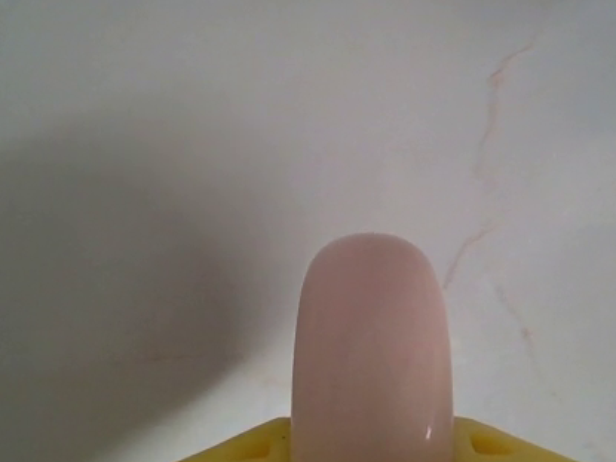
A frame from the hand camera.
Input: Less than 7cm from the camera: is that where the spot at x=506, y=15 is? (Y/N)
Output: N
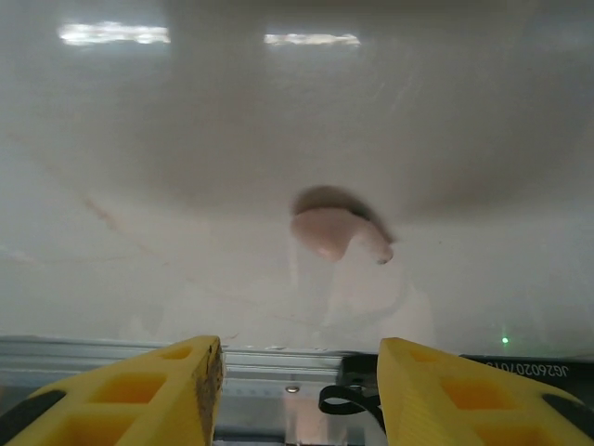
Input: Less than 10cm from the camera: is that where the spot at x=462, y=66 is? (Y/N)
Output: Y
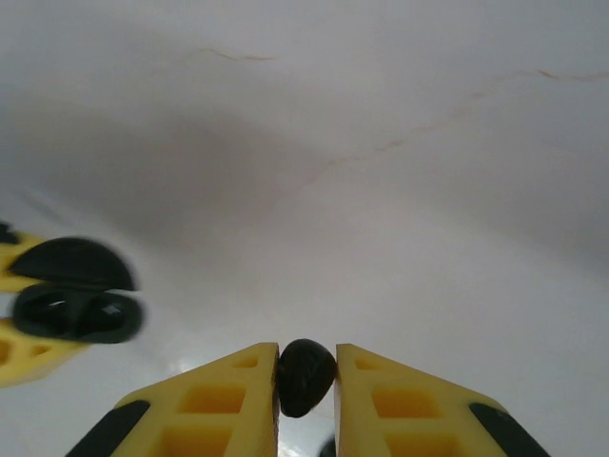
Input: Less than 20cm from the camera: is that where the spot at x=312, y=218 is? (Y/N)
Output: N
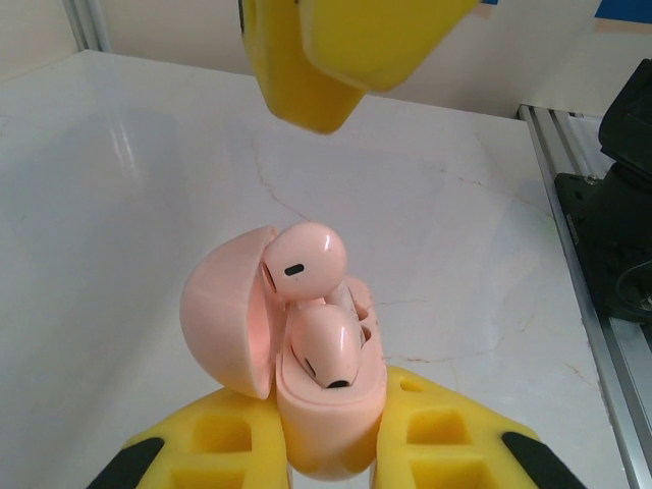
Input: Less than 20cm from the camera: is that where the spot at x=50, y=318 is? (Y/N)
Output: N
